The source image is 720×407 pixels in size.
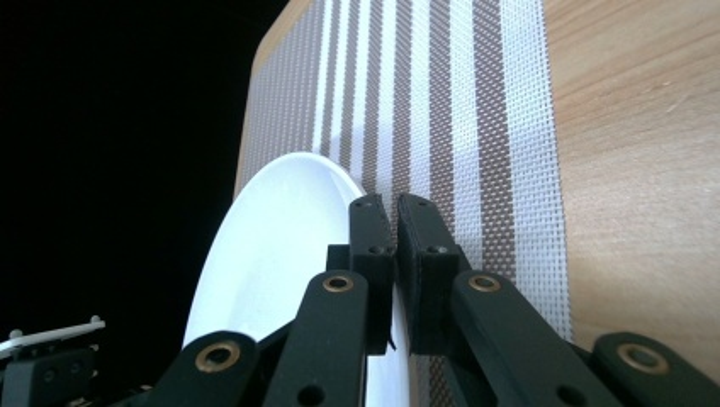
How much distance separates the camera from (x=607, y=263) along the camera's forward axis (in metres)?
0.088

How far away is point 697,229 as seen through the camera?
7.5 cm

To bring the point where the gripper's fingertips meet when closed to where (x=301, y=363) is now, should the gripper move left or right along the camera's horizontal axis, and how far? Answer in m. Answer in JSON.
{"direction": "left", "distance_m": 0.017}

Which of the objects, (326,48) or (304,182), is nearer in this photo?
(304,182)

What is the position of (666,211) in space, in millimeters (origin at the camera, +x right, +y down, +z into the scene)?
(67, 2, 80)

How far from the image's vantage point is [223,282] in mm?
237

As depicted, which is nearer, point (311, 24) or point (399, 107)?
point (399, 107)

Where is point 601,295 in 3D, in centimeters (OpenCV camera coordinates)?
(5.8, 2.2, 8.7)

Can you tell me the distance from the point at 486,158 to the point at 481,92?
0.083 ft

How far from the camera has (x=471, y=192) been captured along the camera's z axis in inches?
4.91

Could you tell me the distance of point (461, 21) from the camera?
0.144 meters

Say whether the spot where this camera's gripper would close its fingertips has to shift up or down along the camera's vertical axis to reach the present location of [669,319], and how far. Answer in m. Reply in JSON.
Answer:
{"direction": "down", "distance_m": 0.018}

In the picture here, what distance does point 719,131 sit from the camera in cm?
7.5

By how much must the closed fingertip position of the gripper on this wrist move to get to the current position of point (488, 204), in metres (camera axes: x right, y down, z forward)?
(0.033, -0.006, 0.006)

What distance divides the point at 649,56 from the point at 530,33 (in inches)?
1.48

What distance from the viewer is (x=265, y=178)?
213 millimetres

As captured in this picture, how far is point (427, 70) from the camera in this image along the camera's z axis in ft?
0.511

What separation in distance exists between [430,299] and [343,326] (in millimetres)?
25

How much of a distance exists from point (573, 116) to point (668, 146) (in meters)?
0.024

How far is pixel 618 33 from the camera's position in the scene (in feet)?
0.311

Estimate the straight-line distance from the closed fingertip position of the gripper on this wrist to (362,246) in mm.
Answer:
34

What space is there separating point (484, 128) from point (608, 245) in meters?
0.054

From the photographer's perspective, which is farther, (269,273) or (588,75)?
(269,273)

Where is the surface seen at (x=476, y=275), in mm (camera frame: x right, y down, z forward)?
(23, 14, 71)

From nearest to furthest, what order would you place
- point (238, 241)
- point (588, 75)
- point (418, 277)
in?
point (418, 277), point (588, 75), point (238, 241)

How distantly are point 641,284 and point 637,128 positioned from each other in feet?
0.120

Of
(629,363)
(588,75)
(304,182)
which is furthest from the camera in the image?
(304,182)
